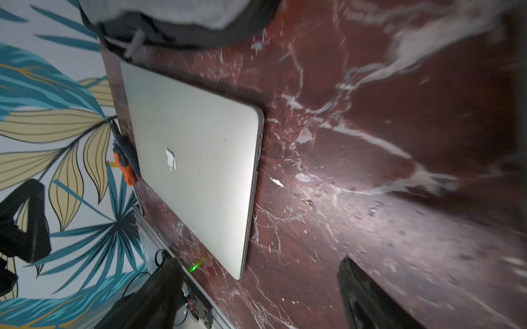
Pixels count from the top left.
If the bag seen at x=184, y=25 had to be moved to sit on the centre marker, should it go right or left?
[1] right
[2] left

[1] right

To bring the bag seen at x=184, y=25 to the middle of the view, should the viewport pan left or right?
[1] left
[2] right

[1] left

